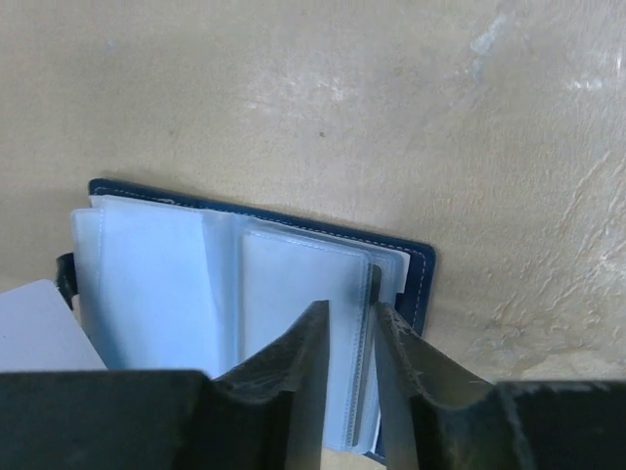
<question>What's the depth of the card holder at (257, 258) in this frame?</question>
<answer>The card holder at (257, 258) sits about 16.9 centimetres away.</answer>
<question>Give me the depth of the pale card at (10, 329).</question>
<answer>It's 16.6 centimetres away.</answer>
<question>Depth to pixel (313, 138), please.</question>
<answer>Its depth is about 16.1 centimetres.</answer>
